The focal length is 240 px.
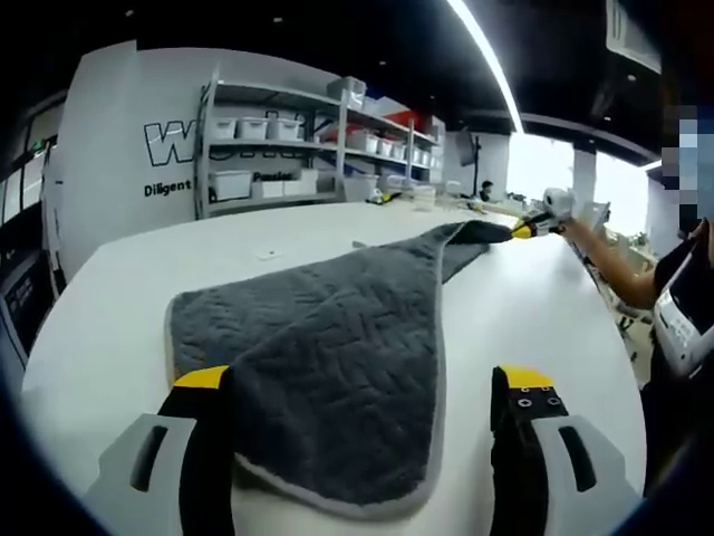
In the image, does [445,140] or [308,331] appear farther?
[445,140]

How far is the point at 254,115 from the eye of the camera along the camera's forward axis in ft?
6.978

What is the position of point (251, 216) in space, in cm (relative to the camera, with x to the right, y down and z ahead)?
(-42.0, -19.8, 82.4)

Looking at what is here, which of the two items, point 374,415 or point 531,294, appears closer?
point 374,415

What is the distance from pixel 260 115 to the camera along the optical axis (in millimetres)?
2181

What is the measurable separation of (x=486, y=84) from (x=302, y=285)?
4640 millimetres

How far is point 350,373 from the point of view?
0.158m

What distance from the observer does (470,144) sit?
6.069ft

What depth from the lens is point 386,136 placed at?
3756 mm

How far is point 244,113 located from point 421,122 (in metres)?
3.827

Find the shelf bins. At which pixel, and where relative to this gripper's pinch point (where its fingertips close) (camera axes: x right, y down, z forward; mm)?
(279, 128), offset (-800, -1410, 1811)

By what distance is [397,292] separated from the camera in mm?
269

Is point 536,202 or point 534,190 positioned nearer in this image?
point 536,202

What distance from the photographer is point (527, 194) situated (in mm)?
4395

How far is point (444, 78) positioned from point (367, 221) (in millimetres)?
4027

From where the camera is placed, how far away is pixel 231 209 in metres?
2.203

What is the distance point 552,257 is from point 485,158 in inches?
226.29

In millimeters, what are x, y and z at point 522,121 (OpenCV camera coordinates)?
(3679, -3346, 3678)
